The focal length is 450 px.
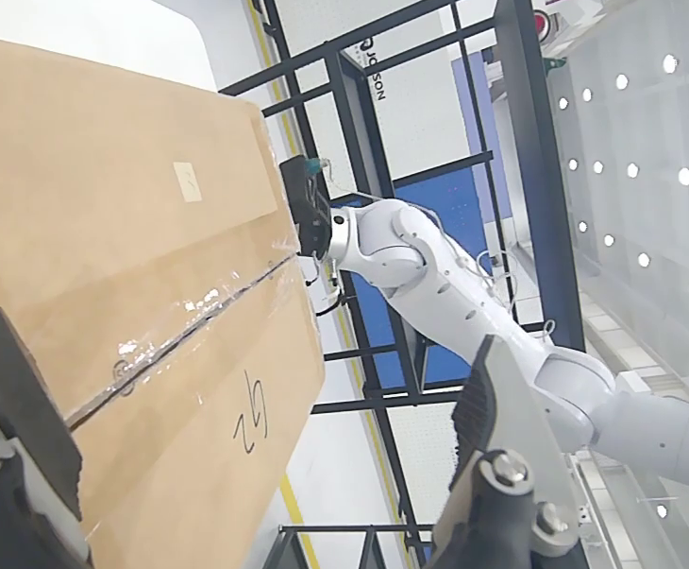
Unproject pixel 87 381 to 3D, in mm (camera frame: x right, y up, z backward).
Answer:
(-82, -31, -132)

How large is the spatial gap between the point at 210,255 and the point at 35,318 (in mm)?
117

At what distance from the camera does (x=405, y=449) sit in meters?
3.49

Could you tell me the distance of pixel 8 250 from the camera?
0.11 metres

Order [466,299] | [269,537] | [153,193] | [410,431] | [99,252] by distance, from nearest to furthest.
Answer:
[99,252]
[153,193]
[466,299]
[269,537]
[410,431]

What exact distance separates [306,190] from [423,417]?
316.0 cm

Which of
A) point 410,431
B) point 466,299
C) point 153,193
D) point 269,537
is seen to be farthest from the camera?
point 410,431

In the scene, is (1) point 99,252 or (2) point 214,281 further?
(2) point 214,281

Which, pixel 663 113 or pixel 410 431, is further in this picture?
pixel 663 113

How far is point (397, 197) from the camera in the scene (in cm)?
309.9

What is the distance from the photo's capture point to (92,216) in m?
0.15

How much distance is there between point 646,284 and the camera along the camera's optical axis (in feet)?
18.25

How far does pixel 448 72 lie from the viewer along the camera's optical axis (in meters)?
2.85

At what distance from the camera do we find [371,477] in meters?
3.10

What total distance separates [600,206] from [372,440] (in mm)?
4242

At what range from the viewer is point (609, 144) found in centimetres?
553.7

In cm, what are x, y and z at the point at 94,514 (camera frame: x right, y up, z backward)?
(-7.7, -7.1, -12.3)

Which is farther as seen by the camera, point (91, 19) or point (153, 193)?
point (91, 19)

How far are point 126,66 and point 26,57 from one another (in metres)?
0.38

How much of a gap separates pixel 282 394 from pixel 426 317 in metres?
0.37

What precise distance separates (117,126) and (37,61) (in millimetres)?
39

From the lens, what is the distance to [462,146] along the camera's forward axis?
296.3 cm

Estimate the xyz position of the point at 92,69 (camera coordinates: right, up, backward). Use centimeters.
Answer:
(-9.8, 8.6, -16.9)
